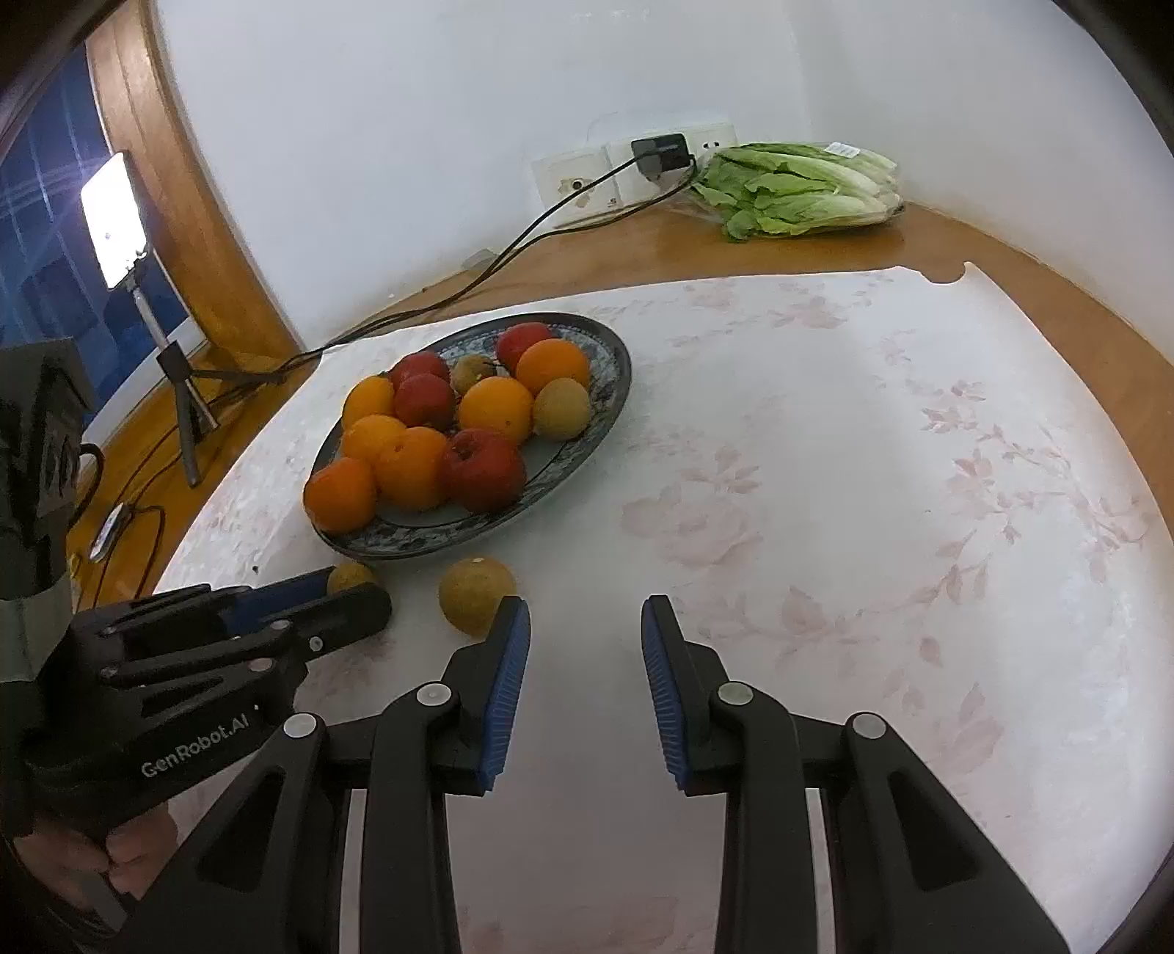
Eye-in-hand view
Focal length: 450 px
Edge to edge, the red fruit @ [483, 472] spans three centimetres.
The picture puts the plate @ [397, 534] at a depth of eighteen centimetres.
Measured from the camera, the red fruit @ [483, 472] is fifteen centimetres away.
